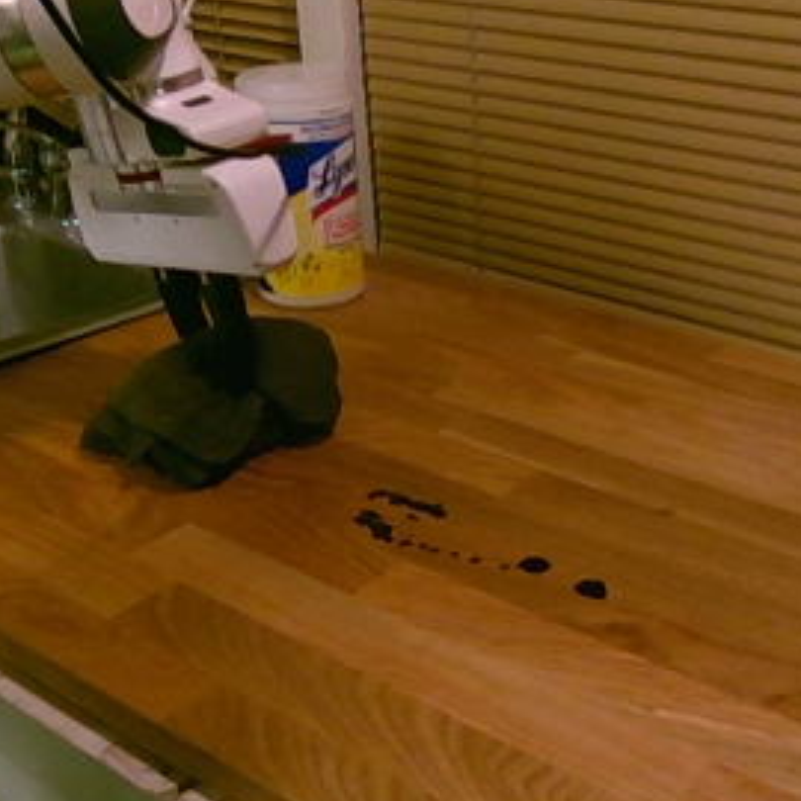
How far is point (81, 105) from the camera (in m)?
0.74
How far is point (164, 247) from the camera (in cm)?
80.1
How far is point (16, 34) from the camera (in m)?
0.62
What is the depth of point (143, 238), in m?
0.81
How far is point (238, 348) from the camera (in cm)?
83.5
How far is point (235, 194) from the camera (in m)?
0.72
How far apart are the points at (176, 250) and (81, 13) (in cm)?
19.4
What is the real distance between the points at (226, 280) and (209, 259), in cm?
2.8
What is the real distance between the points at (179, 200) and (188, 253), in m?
0.04
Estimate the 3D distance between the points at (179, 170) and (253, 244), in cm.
6.5
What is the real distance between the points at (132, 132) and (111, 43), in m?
0.10
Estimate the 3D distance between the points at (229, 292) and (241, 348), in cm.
4.4
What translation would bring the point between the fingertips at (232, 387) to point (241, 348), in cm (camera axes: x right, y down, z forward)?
1.4, -2.4, -2.8
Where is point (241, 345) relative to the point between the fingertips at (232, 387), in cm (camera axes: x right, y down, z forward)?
1.4, -2.6, -2.9
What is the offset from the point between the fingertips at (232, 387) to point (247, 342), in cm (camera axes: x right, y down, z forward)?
1.7, -2.9, -2.5
